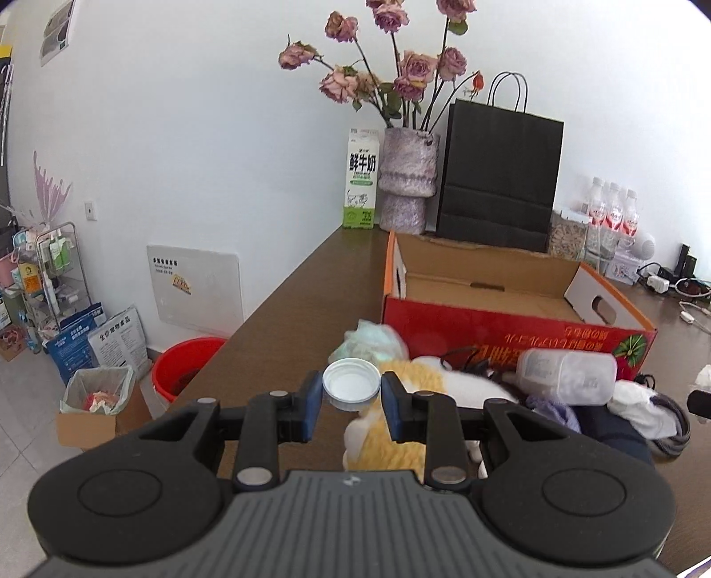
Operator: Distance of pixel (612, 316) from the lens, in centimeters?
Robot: 36.2cm from the camera.
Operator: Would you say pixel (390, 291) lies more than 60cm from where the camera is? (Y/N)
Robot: N
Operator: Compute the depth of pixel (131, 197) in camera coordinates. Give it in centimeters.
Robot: Approximately 102.3cm.
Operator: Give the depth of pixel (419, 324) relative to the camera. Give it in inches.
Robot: It's about 11.9in away.
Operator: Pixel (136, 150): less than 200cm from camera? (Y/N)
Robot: Y
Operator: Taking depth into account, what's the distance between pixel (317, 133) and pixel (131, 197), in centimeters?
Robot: Straight line: 78.0cm.
